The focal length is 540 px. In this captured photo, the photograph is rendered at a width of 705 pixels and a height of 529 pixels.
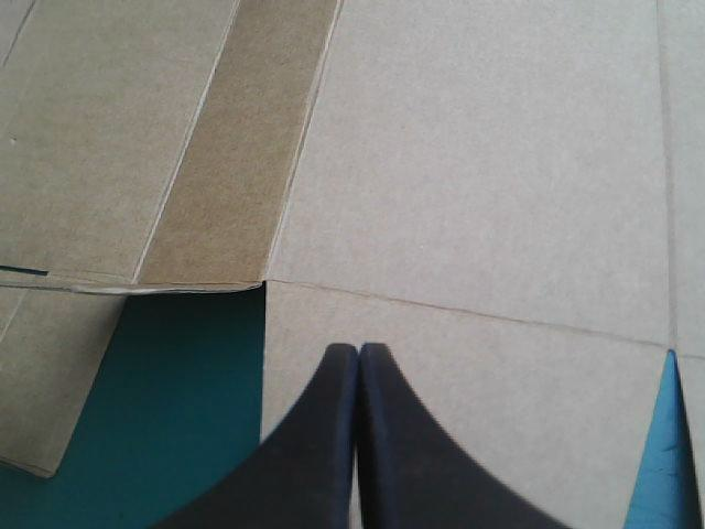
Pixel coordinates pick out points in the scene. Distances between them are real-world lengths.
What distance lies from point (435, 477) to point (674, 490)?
0.617 feet

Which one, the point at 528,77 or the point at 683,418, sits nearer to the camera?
the point at 683,418

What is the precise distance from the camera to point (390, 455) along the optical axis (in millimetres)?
76

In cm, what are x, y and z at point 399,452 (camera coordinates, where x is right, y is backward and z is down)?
(0.7, -7.7, 3.0)

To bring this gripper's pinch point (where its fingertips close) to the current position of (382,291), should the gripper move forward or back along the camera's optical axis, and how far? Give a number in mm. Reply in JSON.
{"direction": "forward", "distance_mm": 148}

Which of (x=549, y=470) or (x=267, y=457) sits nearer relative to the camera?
(x=267, y=457)

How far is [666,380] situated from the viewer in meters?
0.225

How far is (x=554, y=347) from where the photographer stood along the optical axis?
0.789ft

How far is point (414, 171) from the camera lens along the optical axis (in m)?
0.300

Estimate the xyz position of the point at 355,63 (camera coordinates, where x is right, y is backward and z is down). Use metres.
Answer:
(0.002, -0.341, -0.110)

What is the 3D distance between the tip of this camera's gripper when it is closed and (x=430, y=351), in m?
0.135

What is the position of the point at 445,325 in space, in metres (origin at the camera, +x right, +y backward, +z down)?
(0.044, -0.256, 0.041)

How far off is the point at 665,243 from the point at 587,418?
8.9cm

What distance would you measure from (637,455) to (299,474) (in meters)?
0.195

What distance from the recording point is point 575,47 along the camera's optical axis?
0.310 meters

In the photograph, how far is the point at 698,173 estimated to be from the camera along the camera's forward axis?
0.260 m

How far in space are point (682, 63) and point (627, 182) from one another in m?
0.079

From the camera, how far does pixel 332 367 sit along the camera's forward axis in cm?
10.4

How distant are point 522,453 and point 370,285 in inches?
3.97

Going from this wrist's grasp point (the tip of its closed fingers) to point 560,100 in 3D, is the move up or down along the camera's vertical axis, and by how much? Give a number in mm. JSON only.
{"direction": "up", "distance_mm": 107}

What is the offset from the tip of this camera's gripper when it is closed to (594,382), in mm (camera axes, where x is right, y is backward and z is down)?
(101, -108, 28)

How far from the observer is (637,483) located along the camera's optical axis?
0.693 ft

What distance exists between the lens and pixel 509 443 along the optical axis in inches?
8.95

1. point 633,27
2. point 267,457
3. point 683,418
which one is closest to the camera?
point 267,457

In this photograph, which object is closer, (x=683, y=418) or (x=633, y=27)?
(x=683, y=418)

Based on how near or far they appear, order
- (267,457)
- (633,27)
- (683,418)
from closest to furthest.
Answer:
(267,457), (683,418), (633,27)

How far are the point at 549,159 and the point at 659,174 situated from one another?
1.99 inches
